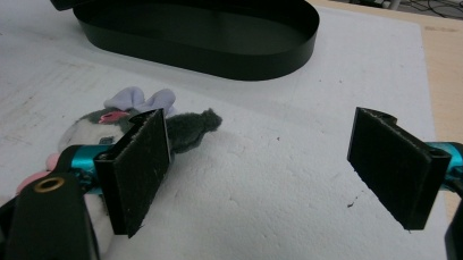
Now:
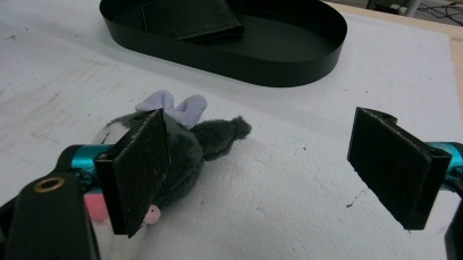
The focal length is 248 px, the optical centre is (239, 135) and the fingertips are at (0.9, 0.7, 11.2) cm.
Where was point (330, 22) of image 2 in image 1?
[304, 15]
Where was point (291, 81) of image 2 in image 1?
[265, 74]
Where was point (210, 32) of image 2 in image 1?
[185, 29]
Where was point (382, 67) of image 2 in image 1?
[356, 57]
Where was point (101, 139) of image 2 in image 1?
[68, 137]
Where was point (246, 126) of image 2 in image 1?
[217, 118]
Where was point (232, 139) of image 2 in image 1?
[202, 131]
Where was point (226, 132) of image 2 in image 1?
[195, 124]
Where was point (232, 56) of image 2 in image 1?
[206, 52]
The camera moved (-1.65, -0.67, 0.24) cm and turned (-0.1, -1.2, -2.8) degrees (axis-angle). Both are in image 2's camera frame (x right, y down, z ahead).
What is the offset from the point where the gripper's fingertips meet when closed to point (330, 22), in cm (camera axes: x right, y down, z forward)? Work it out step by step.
In image 1: (304, 15)
Lens distortion: small
Without the rotation = (304, 15) rotated by (0.1, 1.2, 2.8) degrees = (315, 17)
Parallax in x = 315 - 330 = -15 px
Pixels from centre = 315 - 239 = 76 px
Depth = (focal length · move right - pixels from centre · move ahead) / parallax = (248 · (-1.65) - 76 · 0.24) / (-15) = (-409.2 - 18.24) / (-15) = -427.44 / (-15) = 28.5 cm
Right of the camera ≈ 10.7 cm
Down from the camera ≈ -13.2 cm
Offset = (right, down, depth) - fingertips = (10.7, -13.2, 28.5) - (0.9, 0.7, 11.2) = (9.8, -13.9, 17.3) cm
Between the fingers? no
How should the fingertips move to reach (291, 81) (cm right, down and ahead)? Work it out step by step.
In image 1: (265, 74)
Lens distortion: small
Without the rotation = (265, 74) rotated by (0.1, 1.2, 2.8) degrees = (273, 75)
Parallax in x = 273 - 291 = -18 px
Pixels from centre = 273 - 239 = 34 px
Depth = (focal length · move right - pixels from centre · move ahead) / parallax = (248 · (-1.65) - 34 · 0.24) / (-18) = (-409.2 - 8.16) / (-18) = -417.36 / (-18) = 23.2 cm
Right of the camera = (x - centre x) · depth / focal length = (291 - 239) · 23.2 / 248 = 4.9 cm
Down from the camera = (y - centre y) · depth / focal length = (81 - 135) · 23.2 / 248 = -5.1 cm
Offset = (right, down, depth) - fingertips = (4.9, -5.1, 23.2) - (0.9, 0.7, 11.2) = (4.0, -5.8, 12.0) cm
Between the fingers? no
